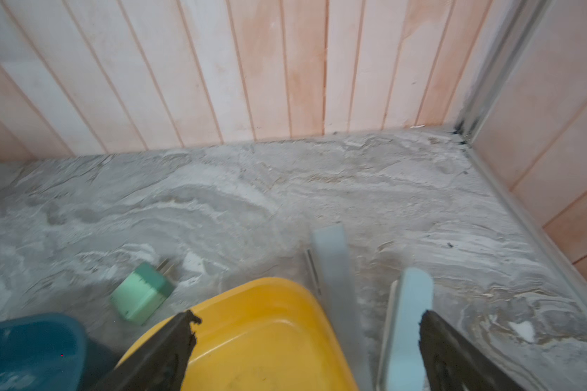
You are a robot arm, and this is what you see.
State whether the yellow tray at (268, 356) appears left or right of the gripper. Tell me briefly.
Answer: Confirmed: left.
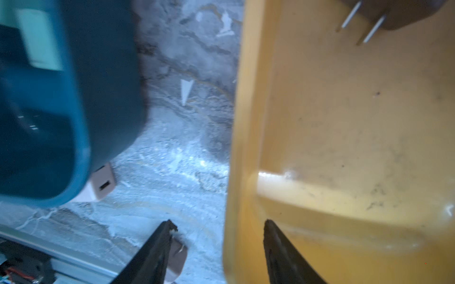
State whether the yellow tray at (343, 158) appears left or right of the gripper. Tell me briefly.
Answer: Confirmed: right.
